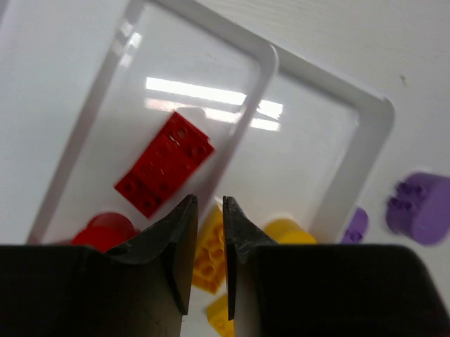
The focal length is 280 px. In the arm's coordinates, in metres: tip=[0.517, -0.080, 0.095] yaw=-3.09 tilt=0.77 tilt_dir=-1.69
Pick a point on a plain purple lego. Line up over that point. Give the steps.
Plain purple lego: at (418, 214)
Going straight down, the gripper lands at: (198, 180)
Gap right in the picture: about 0.178 m
Gap up in the picture: about -0.028 m
Picture right, in the arm's axes = (cos(yaw), sin(yaw)) = (cos(-3.09), sin(-3.09)) = (-0.999, -0.052)
Picture up, in the arm's axes = (-sin(yaw), cos(yaw)) = (0.052, -0.999)
Move = gap right * picture right + gap up * picture up = 0.178 * (-0.999, -0.052) + (-0.028) * (0.052, -0.999) = (-0.179, 0.019) m
Goal = tip + move = (0.517, -0.080) + (-0.179, 0.019) = (0.338, -0.061) m
Length of the move = sqrt((-0.179)^2 + 0.019^2) = 0.180 m
Lined up to begin with (within 0.02 m)? 0.180 >= 0.02, so no
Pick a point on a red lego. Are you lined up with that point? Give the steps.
Red lego: at (180, 147)
Going straight down, the gripper lands at: (198, 180)
Gap right in the picture: about -0.016 m
Gap up in the picture: about 0.029 m
Picture right, in the arm's axes = (cos(yaw), sin(yaw)) = (cos(-3.09), sin(-3.09)) = (-0.999, -0.052)
Picture up, in the arm's axes = (-sin(yaw), cos(yaw)) = (0.052, -0.999)
Move = gap right * picture right + gap up * picture up = -0.016 * (-0.999, -0.052) + 0.029 * (0.052, -0.999) = (0.017, -0.028) m
Goal = tip + move = (0.517, -0.080) + (0.017, -0.028) = (0.534, -0.108) m
Length of the move = sqrt(0.017^2 + (-0.028)^2) = 0.033 m
Lined up (within 0.02 m)? 0.033 >= 0.02, so no
